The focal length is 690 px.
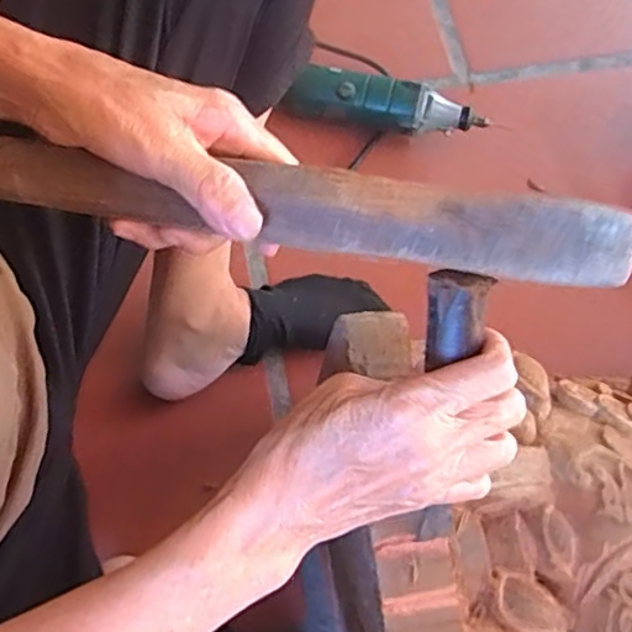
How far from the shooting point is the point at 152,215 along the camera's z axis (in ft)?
1.095

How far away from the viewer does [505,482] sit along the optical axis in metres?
0.395

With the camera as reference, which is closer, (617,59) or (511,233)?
(511,233)

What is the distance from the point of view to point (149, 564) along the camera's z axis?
28.6 cm

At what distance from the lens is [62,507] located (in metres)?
0.390

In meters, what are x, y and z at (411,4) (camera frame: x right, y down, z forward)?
(0.112, -0.366, 0.820)

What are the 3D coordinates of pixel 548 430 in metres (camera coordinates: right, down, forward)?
(0.142, 0.070, 0.426)

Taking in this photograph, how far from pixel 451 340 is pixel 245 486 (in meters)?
0.113

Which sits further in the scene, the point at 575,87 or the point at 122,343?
the point at 575,87

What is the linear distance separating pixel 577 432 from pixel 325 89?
1.411 feet

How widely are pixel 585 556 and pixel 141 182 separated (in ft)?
1.009

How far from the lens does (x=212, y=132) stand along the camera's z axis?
32.6 cm

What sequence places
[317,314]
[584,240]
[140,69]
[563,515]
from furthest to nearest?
[317,314]
[563,515]
[140,69]
[584,240]

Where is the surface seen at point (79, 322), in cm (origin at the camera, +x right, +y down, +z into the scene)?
(-14.2, 0.4, 41.2)

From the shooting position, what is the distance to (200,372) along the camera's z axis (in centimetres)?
57.9

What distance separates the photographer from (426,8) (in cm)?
81.2

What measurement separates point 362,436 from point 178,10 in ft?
0.842

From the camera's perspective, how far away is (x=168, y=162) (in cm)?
30.3

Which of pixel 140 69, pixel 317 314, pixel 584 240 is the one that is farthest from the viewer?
pixel 317 314

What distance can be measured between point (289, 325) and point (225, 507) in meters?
0.300

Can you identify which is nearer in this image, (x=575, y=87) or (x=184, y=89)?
(x=184, y=89)

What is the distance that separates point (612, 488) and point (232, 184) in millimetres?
274

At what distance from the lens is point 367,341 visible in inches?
16.26
